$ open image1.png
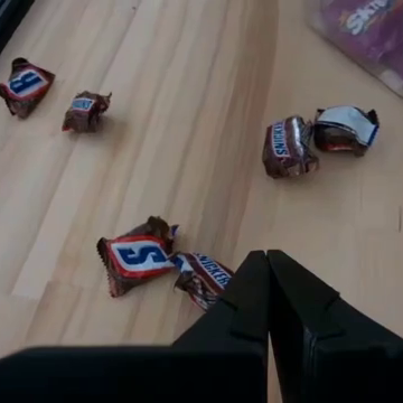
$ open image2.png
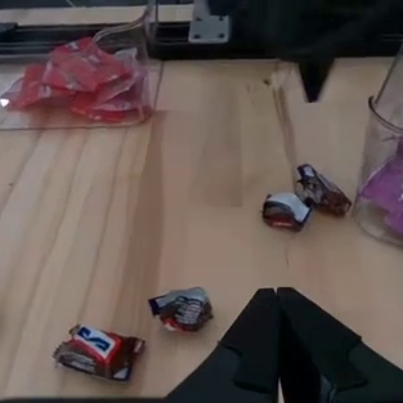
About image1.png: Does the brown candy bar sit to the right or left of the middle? right
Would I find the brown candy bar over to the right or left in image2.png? right
